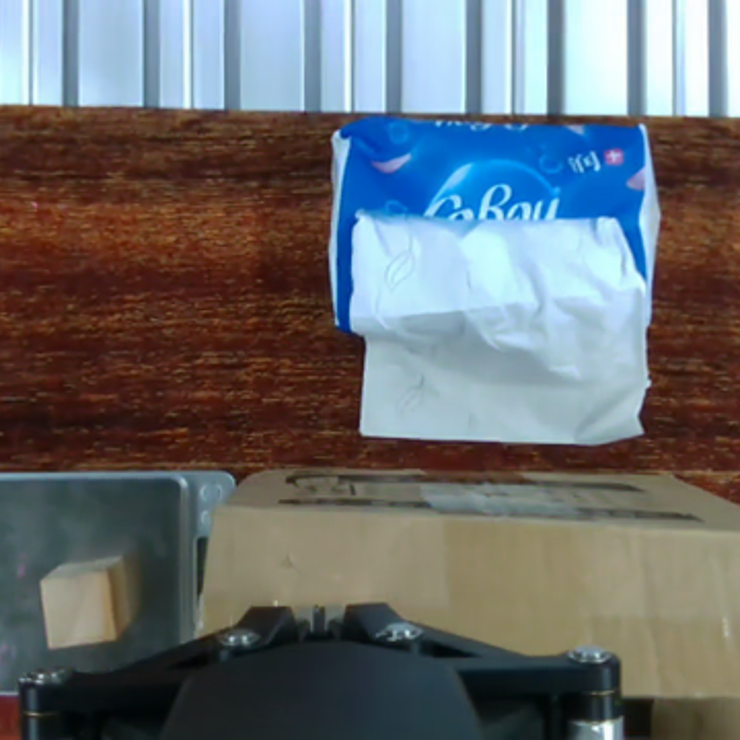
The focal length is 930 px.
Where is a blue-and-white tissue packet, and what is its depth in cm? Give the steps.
Pixel: (498, 214)
Edge pixels: (332, 275), (649, 287)
Apparent size = sqrt((649 - 332)^2 + (287 - 275)^2) = 317 px
True size ≈ 13.9 cm
Depth = focal length * true size / apparent size = 930 * 13.9 / 317 = 40.8 cm
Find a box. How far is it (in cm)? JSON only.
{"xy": [545, 564], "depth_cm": 31.6}
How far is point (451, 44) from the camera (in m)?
0.467
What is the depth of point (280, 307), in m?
0.467
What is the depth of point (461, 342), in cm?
43.3
